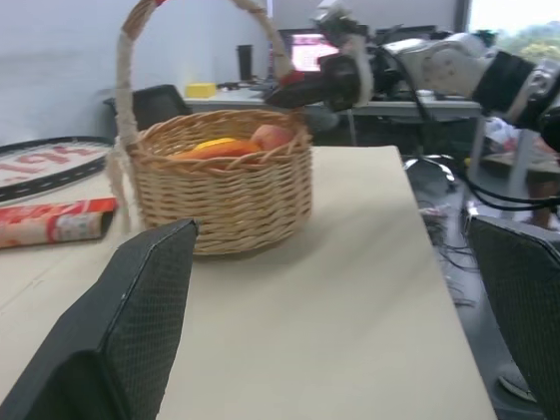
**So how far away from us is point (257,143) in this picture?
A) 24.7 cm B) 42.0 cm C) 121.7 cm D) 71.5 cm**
B) 42.0 cm

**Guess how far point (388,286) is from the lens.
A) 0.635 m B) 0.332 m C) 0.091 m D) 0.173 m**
B) 0.332 m

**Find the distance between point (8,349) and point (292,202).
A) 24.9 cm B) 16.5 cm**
A) 24.9 cm

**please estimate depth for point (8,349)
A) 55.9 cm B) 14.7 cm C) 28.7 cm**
C) 28.7 cm

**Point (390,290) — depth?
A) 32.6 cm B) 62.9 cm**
A) 32.6 cm

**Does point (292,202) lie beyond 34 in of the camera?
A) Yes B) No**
B) No

